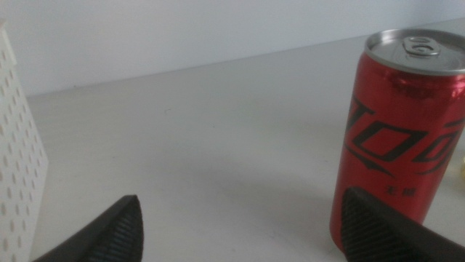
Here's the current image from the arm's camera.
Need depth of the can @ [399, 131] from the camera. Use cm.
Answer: 16.1 centimetres from the camera.
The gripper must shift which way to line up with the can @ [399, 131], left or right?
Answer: That's right.
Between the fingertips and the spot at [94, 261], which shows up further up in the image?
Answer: In the image, the fingertips appear further up.
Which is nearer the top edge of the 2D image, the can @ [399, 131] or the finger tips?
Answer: The can @ [399, 131] is nearer the top of the 2D image than the finger tips.
